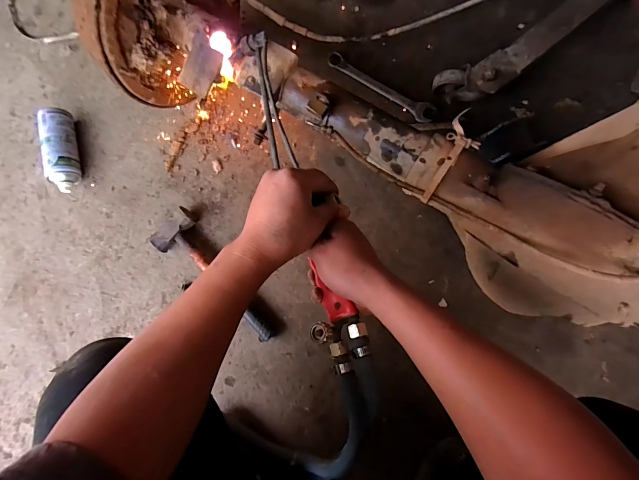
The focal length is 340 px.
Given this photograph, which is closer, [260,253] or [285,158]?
[260,253]

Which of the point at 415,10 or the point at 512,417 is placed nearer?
the point at 512,417

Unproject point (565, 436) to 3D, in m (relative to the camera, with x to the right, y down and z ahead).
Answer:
(0.159, 0.127, 0.222)

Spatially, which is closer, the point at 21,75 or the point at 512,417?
the point at 512,417

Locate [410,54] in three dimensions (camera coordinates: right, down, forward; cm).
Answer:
(18.9, -38.3, 71.0)

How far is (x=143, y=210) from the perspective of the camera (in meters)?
0.75

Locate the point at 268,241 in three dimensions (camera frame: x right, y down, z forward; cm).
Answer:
(-5.0, 0.1, 33.1)

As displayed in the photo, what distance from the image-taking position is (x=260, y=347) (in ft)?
2.22

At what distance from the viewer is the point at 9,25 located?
0.84 metres

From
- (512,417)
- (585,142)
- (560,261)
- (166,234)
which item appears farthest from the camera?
(166,234)

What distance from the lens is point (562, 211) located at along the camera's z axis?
0.38 metres

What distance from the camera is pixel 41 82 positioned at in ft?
2.69

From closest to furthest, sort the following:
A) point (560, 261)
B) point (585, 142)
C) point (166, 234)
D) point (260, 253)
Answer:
point (260, 253) → point (560, 261) → point (585, 142) → point (166, 234)

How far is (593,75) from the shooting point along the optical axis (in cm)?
65.0

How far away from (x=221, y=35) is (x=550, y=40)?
56.5 centimetres

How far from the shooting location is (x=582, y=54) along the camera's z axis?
66.2 centimetres

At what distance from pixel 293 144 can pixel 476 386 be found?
22.82 inches

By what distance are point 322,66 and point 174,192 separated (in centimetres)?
41.4

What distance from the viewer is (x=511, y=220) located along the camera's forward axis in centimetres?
41.9

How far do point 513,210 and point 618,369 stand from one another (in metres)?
0.42

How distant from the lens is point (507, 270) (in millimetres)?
430

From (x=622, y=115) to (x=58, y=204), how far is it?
103.1 cm

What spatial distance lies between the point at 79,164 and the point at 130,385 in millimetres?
673
